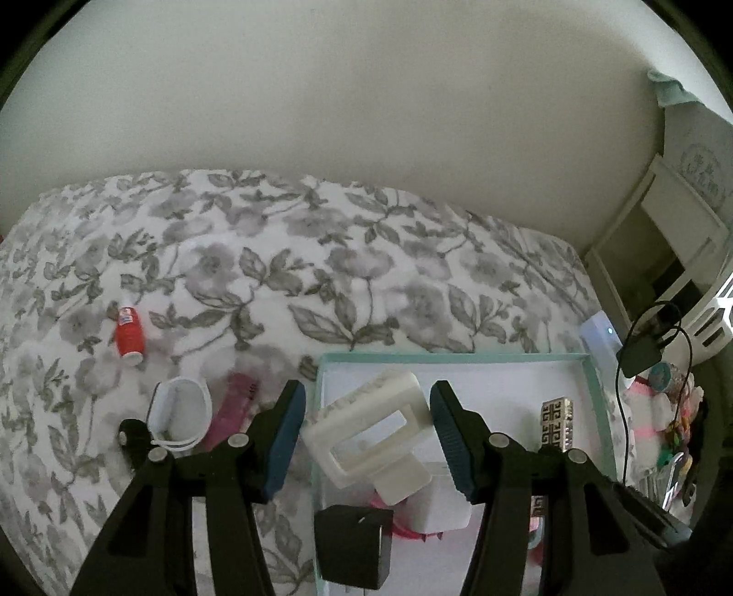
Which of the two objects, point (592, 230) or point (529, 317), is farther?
point (592, 230)

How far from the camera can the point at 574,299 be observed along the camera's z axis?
13.26 inches

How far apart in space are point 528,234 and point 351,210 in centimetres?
29.7

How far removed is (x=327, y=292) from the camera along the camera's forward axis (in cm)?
26.0

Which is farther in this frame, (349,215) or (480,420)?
(349,215)

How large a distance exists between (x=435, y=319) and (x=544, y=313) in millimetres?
162

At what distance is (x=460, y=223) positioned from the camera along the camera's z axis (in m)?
0.366

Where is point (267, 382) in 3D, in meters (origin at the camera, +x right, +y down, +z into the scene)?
(-0.076, 0.052, 0.206)

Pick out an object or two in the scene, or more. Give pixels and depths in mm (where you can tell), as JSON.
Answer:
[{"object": "small red bottle", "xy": [129, 337], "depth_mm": 179}, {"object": "teal-rimmed white tray", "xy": [596, 390], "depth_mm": 226}, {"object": "black block", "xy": [355, 546], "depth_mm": 118}, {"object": "white cube", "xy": [442, 504], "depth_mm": 135}, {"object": "white plastic clip", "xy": [371, 436]}, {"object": "pink strip", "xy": [232, 408], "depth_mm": 182}]

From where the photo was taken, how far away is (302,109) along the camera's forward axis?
12.40 inches

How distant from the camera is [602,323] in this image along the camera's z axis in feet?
0.930

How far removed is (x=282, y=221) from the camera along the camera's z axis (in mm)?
305

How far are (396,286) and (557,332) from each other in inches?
8.40

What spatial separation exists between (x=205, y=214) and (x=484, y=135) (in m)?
0.407

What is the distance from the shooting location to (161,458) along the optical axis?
59 millimetres

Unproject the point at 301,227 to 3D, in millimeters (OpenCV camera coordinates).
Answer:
(-72, -100, 304)

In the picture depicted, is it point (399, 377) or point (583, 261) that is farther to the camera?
point (583, 261)

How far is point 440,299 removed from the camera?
0.903 feet
